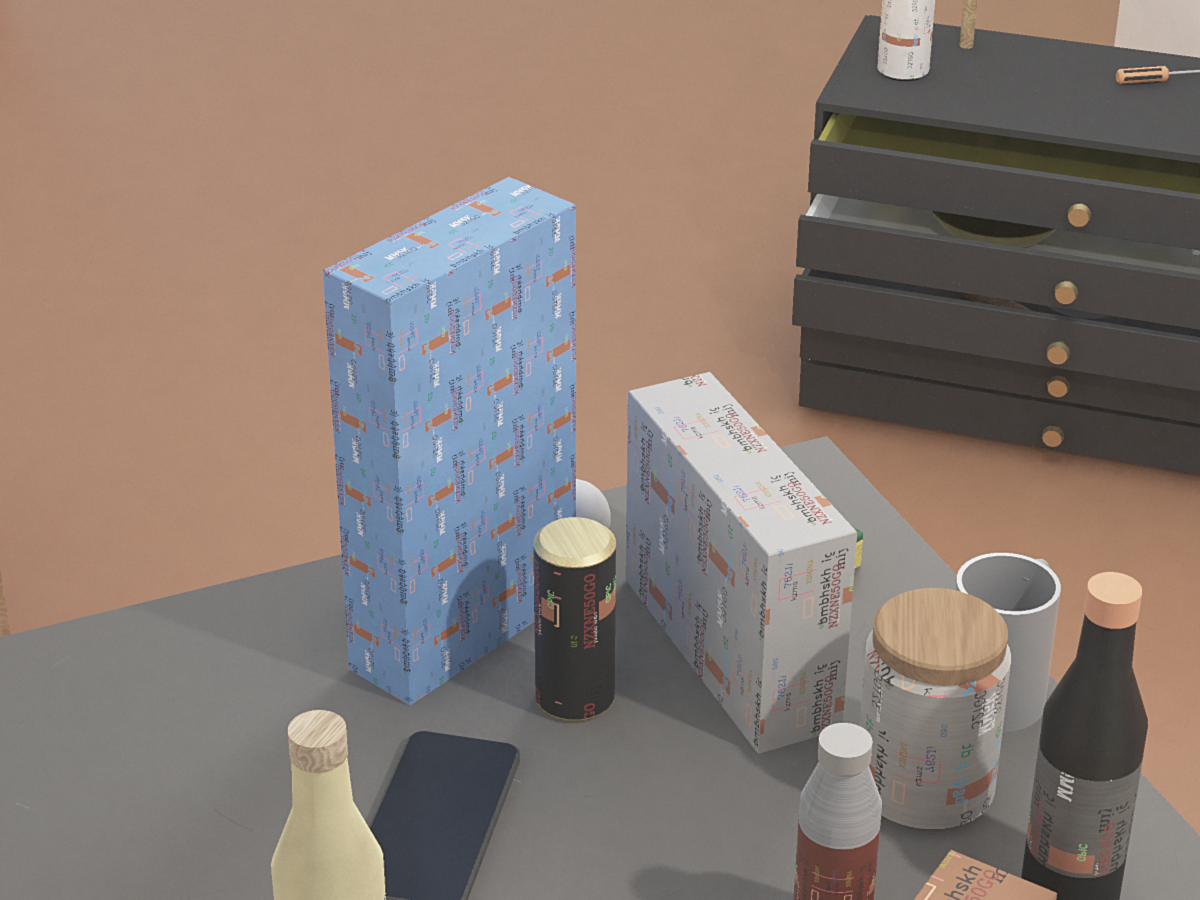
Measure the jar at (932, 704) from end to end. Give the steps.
True size ≈ 15.1 cm
Endpoints: (919, 828), (945, 589)
Size in pixels = √((945 - 919)² + (828 - 589)²) = 240 px
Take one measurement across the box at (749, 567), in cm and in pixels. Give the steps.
True size ≈ 24.4 cm
Endpoints: (628, 408), (844, 691)
Size in pixels = √((844 - 628)² + (691 - 408)²) = 356 px
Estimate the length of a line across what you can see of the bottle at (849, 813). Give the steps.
True size ≈ 4.6 cm
Endpoints: (799, 810), (880, 815)
Size in pixels = √((880 - 799)² + (815 - 810)²) = 81 px
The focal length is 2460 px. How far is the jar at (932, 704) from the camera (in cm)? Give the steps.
Distance = focal length × true size / size in pixels = 2460 × 15.1 / 240 = 154.8 cm
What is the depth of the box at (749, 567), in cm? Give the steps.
Distance = focal length × true size / size in pixels = 2460 × 24.4 / 356 = 168.6 cm
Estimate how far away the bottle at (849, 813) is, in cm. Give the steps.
Distance = focal length × true size / size in pixels = 2460 × 4.6 / 81 = 139.7 cm
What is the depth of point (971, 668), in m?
1.474
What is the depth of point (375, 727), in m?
1.626
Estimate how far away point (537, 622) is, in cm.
160.1
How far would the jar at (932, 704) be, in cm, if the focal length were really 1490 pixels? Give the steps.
Distance = focal length × true size / size in pixels = 1490 × 15.1 / 240 = 93.7 cm
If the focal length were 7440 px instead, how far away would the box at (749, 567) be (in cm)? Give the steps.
Distance = focal length × true size / size in pixels = 7440 × 24.4 / 356 = 509.9 cm
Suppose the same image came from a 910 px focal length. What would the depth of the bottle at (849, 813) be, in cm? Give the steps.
Distance = focal length × true size / size in pixels = 910 × 4.6 / 81 = 51.7 cm
